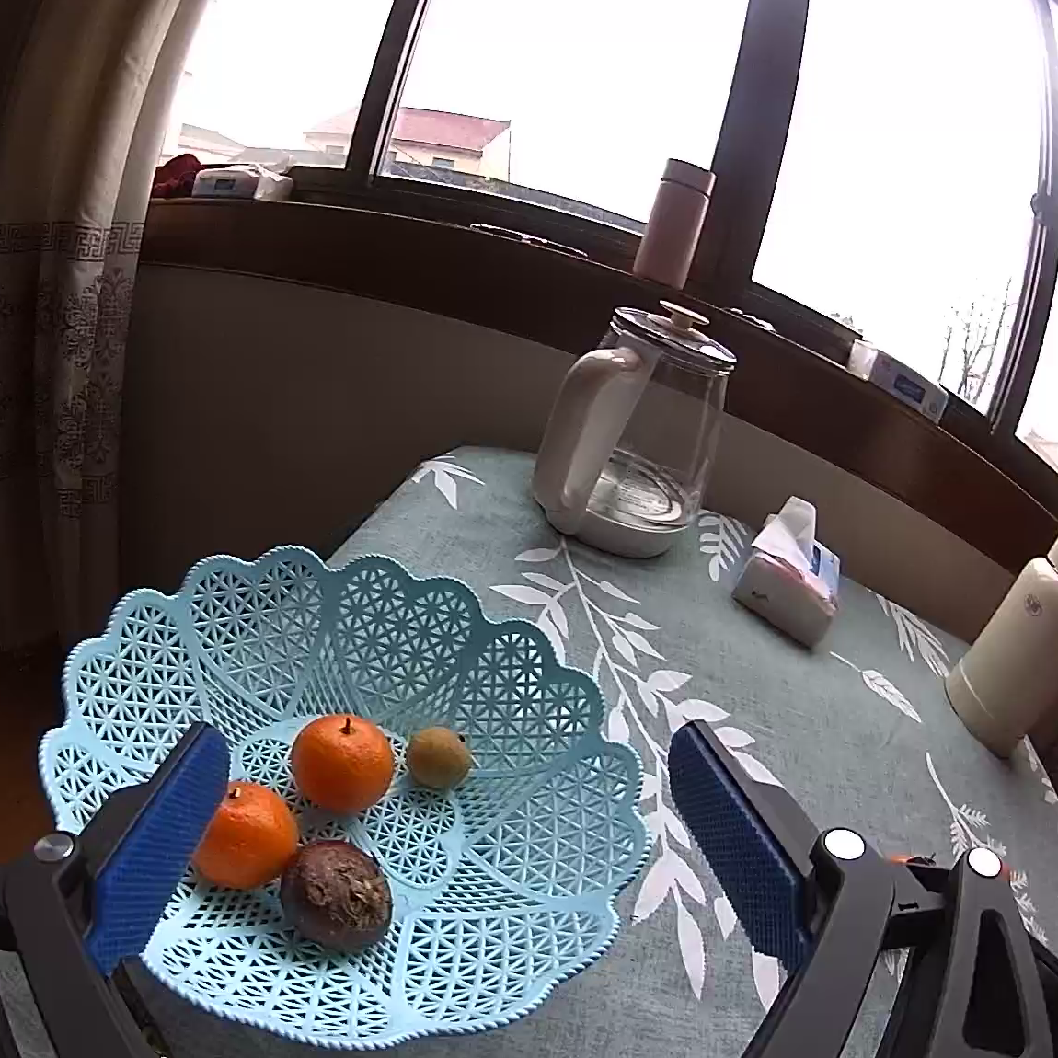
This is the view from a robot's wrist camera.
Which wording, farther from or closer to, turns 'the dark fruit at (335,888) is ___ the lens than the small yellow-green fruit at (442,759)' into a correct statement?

closer to

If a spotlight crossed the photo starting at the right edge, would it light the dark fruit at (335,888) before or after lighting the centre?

after

